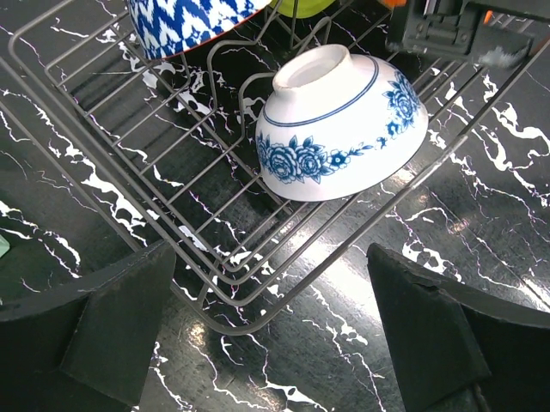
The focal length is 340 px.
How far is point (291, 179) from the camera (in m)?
0.202
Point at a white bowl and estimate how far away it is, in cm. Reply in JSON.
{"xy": [342, 122], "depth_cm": 18.0}
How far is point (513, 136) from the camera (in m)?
0.324
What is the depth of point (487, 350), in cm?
6.9
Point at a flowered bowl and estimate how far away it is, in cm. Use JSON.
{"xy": [170, 26], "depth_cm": 19.3}
